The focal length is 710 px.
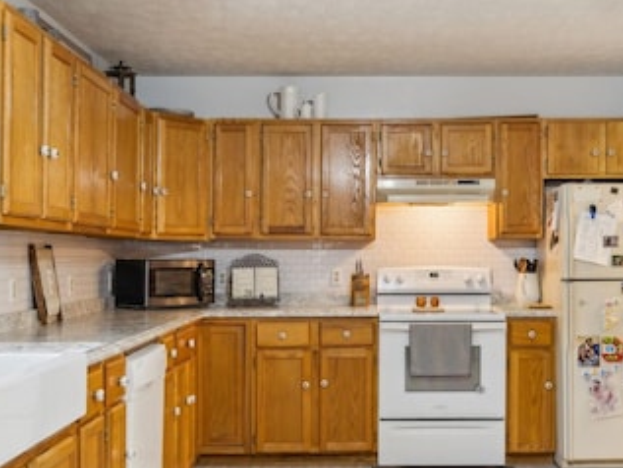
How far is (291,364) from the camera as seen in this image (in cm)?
436

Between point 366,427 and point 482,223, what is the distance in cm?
161

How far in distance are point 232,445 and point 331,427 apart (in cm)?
61

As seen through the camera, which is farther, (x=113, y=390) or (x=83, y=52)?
(x=83, y=52)

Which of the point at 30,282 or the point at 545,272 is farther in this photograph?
the point at 545,272

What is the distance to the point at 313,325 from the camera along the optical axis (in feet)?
14.3

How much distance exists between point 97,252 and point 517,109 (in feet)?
9.57

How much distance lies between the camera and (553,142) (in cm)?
453

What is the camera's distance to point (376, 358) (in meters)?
4.32

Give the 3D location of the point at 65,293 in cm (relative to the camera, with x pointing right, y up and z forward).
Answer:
(-132, -33, 400)

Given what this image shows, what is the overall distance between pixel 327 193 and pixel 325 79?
0.84m

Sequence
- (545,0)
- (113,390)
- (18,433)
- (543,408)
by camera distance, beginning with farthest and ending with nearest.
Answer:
1. (543,408)
2. (545,0)
3. (113,390)
4. (18,433)

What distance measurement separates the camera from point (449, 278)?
462cm

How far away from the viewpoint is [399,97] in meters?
4.90

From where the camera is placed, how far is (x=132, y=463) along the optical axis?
9.75 feet

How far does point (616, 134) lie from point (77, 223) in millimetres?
3305

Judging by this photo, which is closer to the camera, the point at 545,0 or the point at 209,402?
the point at 545,0

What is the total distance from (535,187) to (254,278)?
1.95 metres

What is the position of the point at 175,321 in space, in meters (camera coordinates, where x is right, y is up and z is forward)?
(-0.68, -0.45, 3.71)

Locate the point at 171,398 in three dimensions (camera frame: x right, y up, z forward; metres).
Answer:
(-0.69, -0.83, 3.64)

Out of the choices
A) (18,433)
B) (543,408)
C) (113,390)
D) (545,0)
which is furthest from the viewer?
(543,408)

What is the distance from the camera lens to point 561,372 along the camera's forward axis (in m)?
4.17

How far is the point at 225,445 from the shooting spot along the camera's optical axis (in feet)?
14.4
